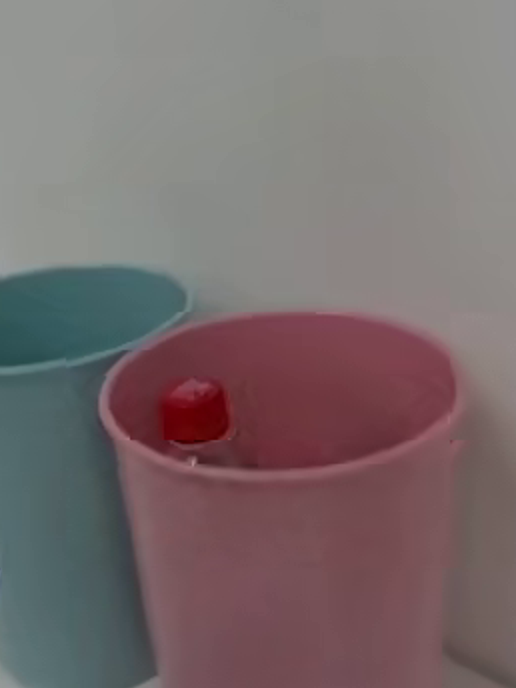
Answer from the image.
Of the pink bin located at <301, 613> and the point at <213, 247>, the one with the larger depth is the point at <213, 247>.
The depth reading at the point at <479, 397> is 41.3 centimeters.
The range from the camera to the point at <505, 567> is 44.1 centimeters.
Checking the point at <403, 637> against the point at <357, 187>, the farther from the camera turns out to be the point at <357, 187>.
